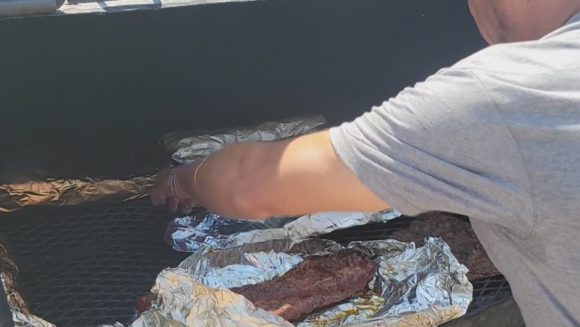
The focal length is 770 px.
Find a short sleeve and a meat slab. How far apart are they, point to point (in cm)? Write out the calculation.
Short sleeve: at (440, 152), depth ~ 88.5 cm
Meat slab: at (306, 285), depth ~ 123.8 cm
Offset in the image plane ~ 23.4 cm
Depth offset = 123.8 - 88.5 = 35.3 cm
Straight-line distance = sqrt(offset in the image plane**2 + depth offset**2) = sqrt(23.4**2 + 35.3**2) = 42.4 cm
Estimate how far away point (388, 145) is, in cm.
91.2
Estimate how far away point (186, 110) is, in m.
1.56
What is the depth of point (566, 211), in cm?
85.2
